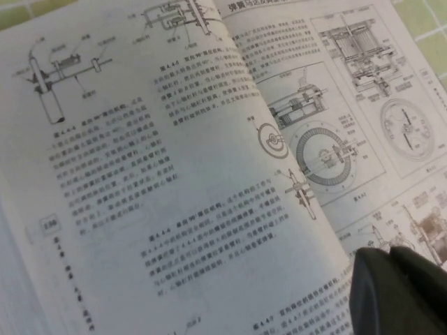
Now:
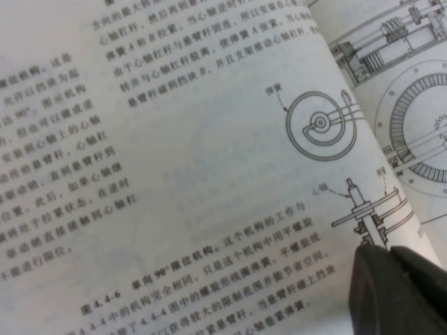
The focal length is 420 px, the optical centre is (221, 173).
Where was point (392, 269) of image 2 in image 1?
on the gripper
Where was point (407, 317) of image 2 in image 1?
on the gripper
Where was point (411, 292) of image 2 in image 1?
on the gripper
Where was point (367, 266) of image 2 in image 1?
on the gripper
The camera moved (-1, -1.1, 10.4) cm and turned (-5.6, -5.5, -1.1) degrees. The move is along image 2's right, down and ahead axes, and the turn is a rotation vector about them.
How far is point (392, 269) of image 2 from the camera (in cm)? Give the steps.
In image 1: it moves with the camera, so can't triangulate
Depth ≈ 9.6 cm
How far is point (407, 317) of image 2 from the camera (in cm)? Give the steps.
In image 1: it moves with the camera, so can't triangulate
Depth ≈ 7.7 cm
